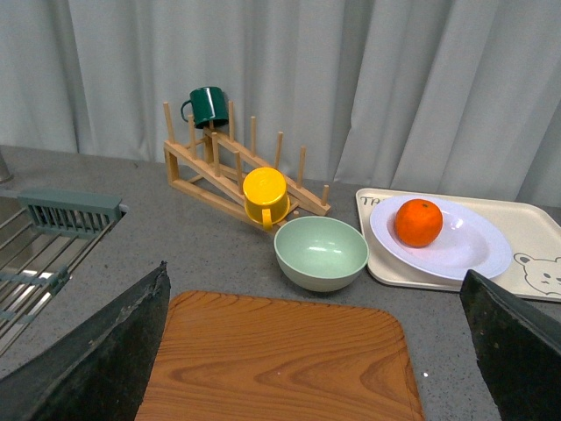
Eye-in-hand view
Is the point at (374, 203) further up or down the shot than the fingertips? up
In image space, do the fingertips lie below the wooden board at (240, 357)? no
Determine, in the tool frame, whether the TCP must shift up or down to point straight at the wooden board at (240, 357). down
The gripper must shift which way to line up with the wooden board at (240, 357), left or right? left
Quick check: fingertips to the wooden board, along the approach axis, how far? about 18.2 centimetres
